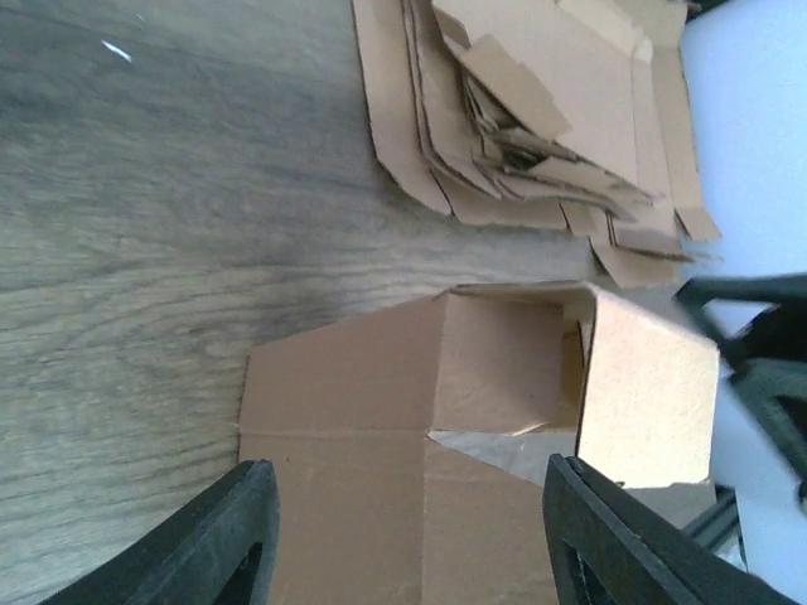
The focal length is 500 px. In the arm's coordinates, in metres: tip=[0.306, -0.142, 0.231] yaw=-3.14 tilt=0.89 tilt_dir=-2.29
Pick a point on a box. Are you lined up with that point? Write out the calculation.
Box: at (396, 517)
Where the gripper would land if lowered vertically: (152, 434)
Offset right in the image ~ 0.044 m
Offset up in the image ~ -0.022 m
Image right, in the arm's axes = (cos(yaw), sin(yaw)) = (cos(-3.14), sin(-3.14)) = (-1.000, -0.002)
Image up, in the arm's axes = (-sin(yaw), cos(yaw)) = (0.002, -1.000)
Move = offset right * image right + offset up * image up = 0.044 * (-1.000, -0.002) + (-0.022) * (0.002, -1.000) = (-0.044, 0.022) m
Target = tip + move = (0.306, -0.142) + (-0.044, 0.022) = (0.262, -0.120) m
Length of the move = sqrt((-0.044)**2 + 0.022**2) = 0.049 m
Lined up (within 0.02 m)? 0.049 >= 0.02, so no
